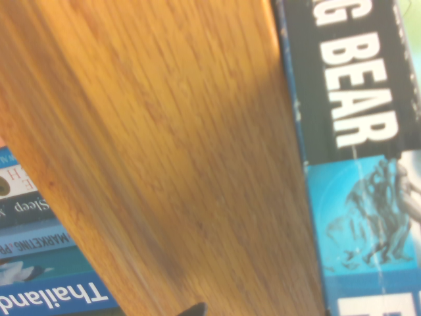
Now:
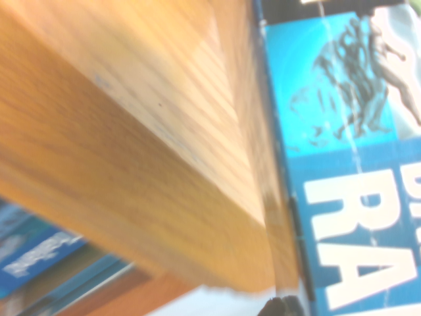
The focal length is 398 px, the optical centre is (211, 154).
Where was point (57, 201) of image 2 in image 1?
[148, 279]
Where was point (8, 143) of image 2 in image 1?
[153, 203]
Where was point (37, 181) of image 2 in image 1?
[146, 252]
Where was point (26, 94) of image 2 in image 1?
[226, 163]
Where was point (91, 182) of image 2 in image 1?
[212, 280]
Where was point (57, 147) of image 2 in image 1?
[209, 230]
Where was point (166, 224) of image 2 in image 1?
out of view
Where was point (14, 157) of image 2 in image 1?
[145, 218]
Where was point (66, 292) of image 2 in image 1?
out of view
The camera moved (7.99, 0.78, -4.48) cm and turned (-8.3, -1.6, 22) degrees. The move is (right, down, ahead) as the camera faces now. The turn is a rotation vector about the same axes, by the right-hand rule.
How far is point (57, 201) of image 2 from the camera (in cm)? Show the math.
Same point in image 1: (148, 279)
Lens distortion: small
Without the rotation = (148, 279) rotated by (8.3, 1.6, -22) degrees = (200, 231)
Disparity in x = 200 - 57 = 143 px
Pixels from centre = 200 - 211 = -11 px
Depth = (focal length * move right - pixels from centre * move ahead) / disparity = (398 * 7.99 - (-11) * (-4.48)) / 143 = (3180.02 - 49.28) / 143 = 3130.74 / 143 = 21.9 cm
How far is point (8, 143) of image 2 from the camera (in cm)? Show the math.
Same point in image 1: (153, 203)
Lens distortion: small
Without the rotation = (153, 203) rotated by (8.3, 1.6, -22) degrees = (176, 162)
Disparity in x = 176 - 8 = 168 px
Pixels from centre = 176 - 211 = -35 px
Depth = (focal length * move right - pixels from centre * move ahead) / disparity = (398 * 7.99 - (-35) * (-4.48)) / 168 = (3180.02 - 156.8) / 168 = 3023.22 / 168 = 18.0 cm
